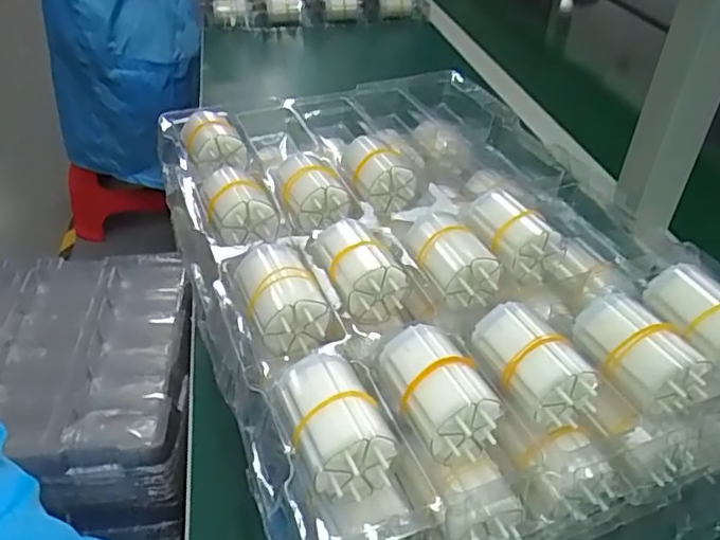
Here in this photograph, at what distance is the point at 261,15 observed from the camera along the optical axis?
1092 mm

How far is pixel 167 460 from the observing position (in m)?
0.575

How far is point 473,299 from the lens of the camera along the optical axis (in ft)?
1.170

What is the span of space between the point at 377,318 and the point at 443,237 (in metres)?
0.061

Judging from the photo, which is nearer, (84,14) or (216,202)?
(216,202)

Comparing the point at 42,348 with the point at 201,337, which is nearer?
the point at 201,337

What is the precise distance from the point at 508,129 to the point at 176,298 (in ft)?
1.452

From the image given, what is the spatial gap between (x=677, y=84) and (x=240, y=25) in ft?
2.663

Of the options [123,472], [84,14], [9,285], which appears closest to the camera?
[123,472]

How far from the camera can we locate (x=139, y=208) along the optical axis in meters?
1.827

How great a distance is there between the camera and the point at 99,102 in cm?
159.2

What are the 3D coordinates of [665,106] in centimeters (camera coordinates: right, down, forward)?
(26.2, -14.0, 52.2)

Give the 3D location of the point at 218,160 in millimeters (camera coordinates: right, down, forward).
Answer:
(-105, -81, 451)

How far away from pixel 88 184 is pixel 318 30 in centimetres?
109.9

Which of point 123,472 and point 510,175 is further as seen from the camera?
point 123,472

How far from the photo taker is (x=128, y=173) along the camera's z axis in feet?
5.709

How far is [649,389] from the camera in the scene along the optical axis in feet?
0.948

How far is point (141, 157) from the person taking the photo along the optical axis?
65.91 inches

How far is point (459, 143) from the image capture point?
533 mm

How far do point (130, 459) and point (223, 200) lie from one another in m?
0.317

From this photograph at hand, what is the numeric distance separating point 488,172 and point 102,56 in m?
1.347

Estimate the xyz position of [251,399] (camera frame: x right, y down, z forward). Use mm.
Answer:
(-52, 63, 294)

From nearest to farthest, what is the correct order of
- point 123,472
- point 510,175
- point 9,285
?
point 510,175 → point 123,472 → point 9,285
